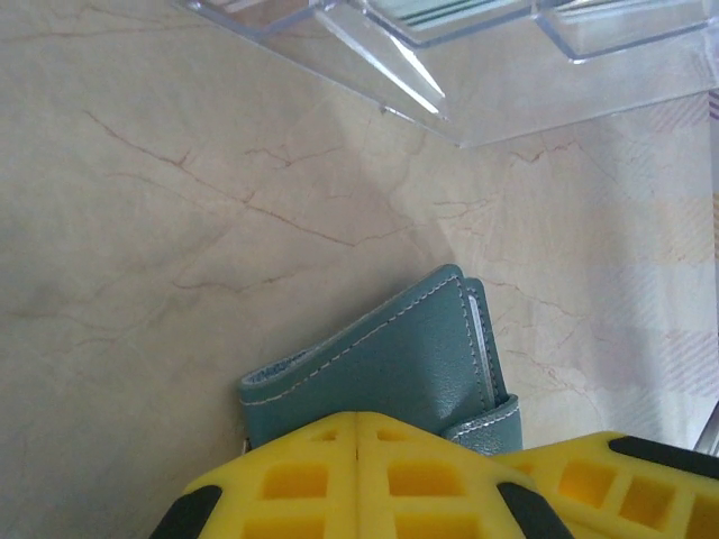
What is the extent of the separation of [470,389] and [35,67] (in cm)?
11.1

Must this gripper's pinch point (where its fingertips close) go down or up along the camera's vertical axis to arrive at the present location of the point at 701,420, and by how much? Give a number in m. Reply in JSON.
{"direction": "down", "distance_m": 0.110}

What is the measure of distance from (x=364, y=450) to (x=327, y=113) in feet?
0.24

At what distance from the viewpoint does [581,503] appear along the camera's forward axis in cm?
9.4

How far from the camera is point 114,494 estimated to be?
0.07 meters

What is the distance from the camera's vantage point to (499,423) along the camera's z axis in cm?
11.9

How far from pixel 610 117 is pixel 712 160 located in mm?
358

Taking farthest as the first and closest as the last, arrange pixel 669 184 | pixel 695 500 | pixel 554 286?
1. pixel 669 184
2. pixel 554 286
3. pixel 695 500

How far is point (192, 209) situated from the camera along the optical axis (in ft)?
0.27

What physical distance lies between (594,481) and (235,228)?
3.85 inches

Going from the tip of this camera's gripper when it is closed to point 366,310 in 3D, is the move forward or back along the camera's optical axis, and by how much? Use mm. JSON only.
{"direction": "forward", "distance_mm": 19}

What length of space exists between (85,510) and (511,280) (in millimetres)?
144

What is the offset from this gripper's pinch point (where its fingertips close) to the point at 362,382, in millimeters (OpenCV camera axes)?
(1, -12, 0)

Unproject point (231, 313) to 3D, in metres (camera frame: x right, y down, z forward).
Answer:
(-0.024, 0.008, 0.086)

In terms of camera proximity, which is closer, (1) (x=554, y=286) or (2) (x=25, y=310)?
(2) (x=25, y=310)

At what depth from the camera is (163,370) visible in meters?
0.08

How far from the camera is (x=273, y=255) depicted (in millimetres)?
93

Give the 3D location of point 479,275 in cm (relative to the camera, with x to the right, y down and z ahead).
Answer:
(4.3, 0.2, 14.9)

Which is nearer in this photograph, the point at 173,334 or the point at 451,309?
the point at 173,334

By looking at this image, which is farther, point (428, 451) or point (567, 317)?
point (567, 317)

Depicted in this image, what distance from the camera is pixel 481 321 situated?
11.8cm

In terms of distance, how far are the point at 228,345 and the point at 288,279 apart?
1.9cm

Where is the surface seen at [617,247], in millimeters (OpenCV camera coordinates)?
(152, -13, 252)

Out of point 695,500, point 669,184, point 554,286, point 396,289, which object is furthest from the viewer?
point 669,184

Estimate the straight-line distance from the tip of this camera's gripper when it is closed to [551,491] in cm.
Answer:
4.6

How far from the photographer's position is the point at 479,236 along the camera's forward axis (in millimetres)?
149

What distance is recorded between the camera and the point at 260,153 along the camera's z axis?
0.300 feet
